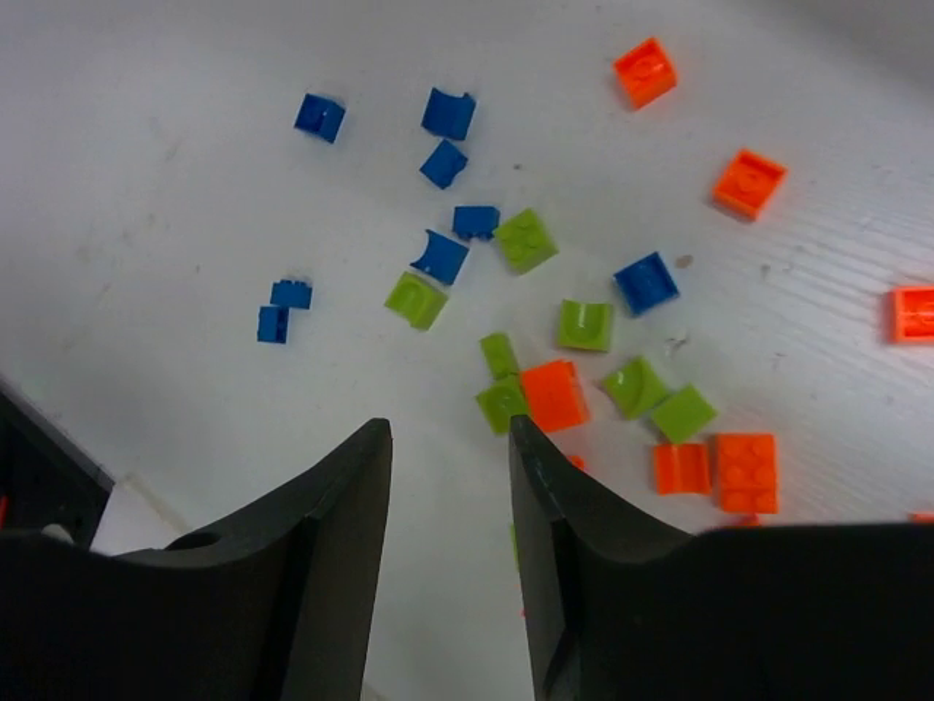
Q1. Camera distance of the blue lego near (647,285)?
A1. 0.188 metres.

Q2. How broad is the blue lego near (647,285)?
A2. 0.015 metres.

